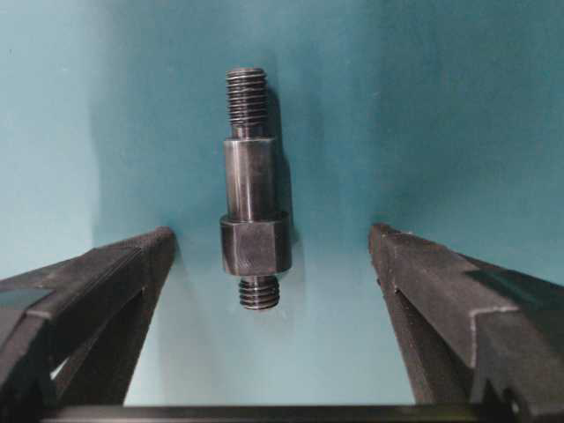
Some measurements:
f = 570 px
The range from the camera to the shaft located at (253,219) is fifteen centimetres.
Pixel (301,144) is at a depth of sixteen centimetres.
Of pixel (419,348) and pixel (206,279), the shallower in depth is pixel (419,348).
The distance from the shaft located at (253,219) to pixel (347,311) is five centimetres.
Pixel (342,102) sits sixteen centimetres from the camera.
Between pixel (260,386) and pixel (478,47), the one closer to the camera is pixel (478,47).
